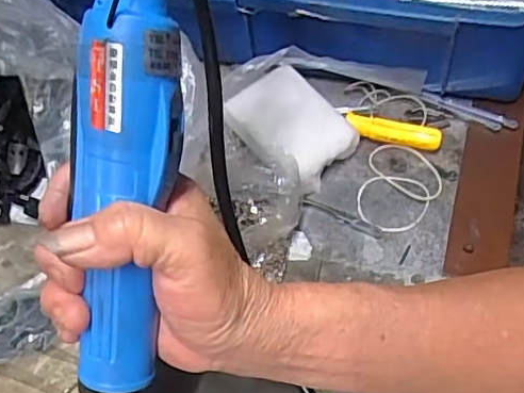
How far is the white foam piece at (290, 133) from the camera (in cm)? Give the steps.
Edge pixels: (227, 99), (317, 189)
True span: about 9.0 cm
Span in pixels = sqrt((317 - 227)^2 + (189 - 99)^2) = 127 px
Focal length: about 610 px
Distance from the camera = focal length * true span / span in pixels = 610 * 9.0 / 127 = 43.2 cm
